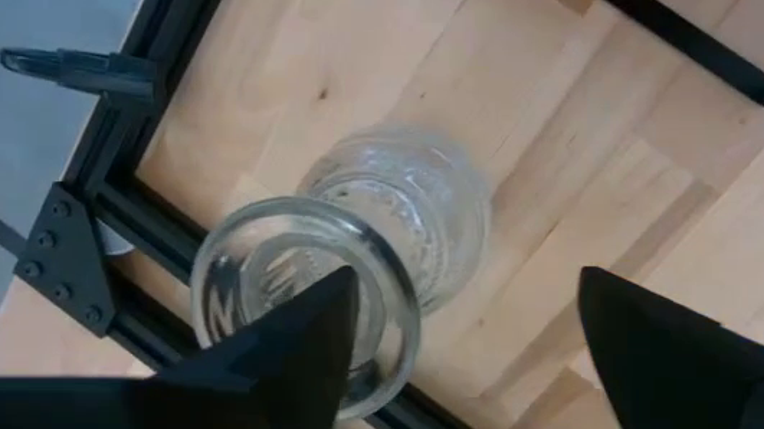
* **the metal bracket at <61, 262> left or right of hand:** left
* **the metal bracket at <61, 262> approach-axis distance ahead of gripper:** 12 cm
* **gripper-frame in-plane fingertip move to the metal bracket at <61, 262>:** left: 20 cm, down: 5 cm
